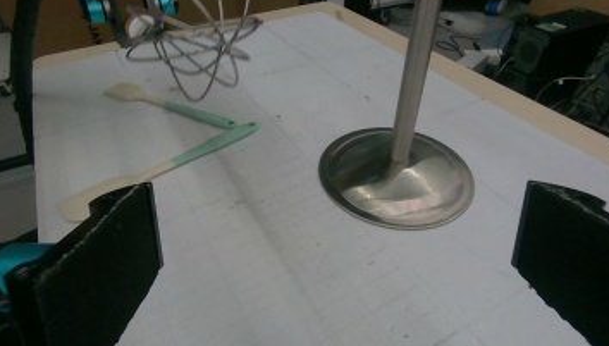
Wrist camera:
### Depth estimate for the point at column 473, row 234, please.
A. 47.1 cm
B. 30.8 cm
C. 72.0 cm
B. 30.8 cm

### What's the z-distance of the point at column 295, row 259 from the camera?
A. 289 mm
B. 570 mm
A. 289 mm

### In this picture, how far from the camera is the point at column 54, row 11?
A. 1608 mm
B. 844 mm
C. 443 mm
A. 1608 mm

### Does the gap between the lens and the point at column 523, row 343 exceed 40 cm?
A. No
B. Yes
A. No

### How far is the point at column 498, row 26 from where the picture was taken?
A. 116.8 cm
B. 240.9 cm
B. 240.9 cm

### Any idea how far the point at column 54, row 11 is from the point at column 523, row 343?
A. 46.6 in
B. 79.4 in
B. 79.4 in

